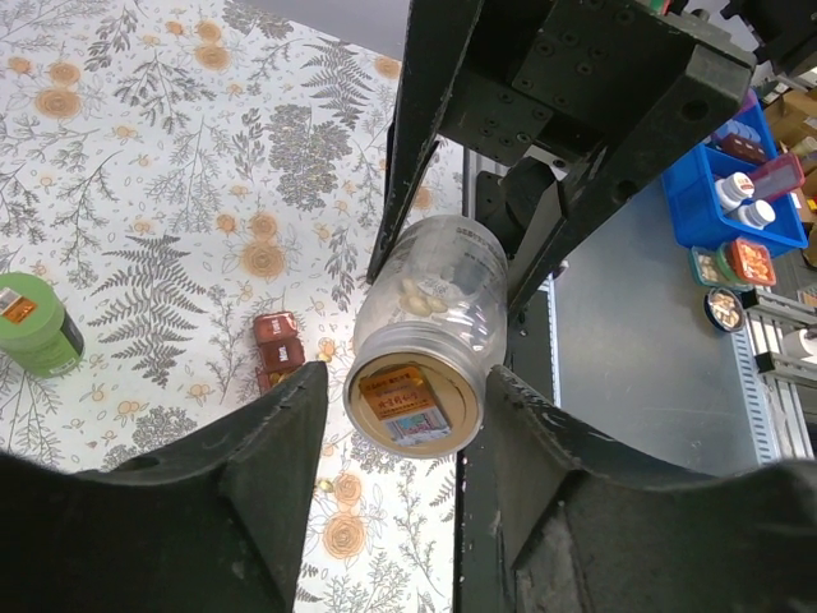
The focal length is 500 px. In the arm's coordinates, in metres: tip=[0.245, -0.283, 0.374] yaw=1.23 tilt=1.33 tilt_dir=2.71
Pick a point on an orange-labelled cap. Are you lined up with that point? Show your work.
Orange-labelled cap: pixel (411, 399)
Spot straight below the gripper: (403, 375)
Error right in the picture ~ -0.002 m
Error up in the picture ~ -0.011 m
Picture right, in the arm's axes = (cos(yaw), sin(yaw)) = (cos(1.23), sin(1.23)) = (0.334, 0.942)
Picture up, in the arm's axes = (-sin(yaw), cos(yaw)) = (-0.942, 0.334)
Move = error right * picture right + error up * picture up = -0.002 * (0.334, 0.942) + (-0.011) * (-0.942, 0.334) = (0.010, -0.006) m
New position = tip + move = (0.245, -0.283) + (0.010, -0.006) = (0.255, -0.289) m
Length of the move = sqrt(0.010**2 + (-0.006)**2) = 0.012 m
Lined up (within 0.02 m)? 0.012 < 0.02, so yes
